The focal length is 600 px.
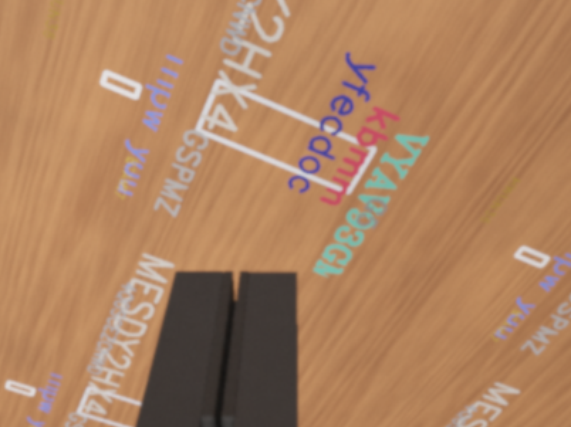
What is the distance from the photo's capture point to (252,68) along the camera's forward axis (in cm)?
29.8

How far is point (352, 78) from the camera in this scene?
0.300m

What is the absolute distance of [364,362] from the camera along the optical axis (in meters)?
0.410

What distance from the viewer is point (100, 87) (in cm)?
30.6

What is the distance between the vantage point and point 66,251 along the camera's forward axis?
1.196 ft

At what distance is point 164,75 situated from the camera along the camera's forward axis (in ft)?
0.989

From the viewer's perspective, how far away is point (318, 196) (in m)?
0.338
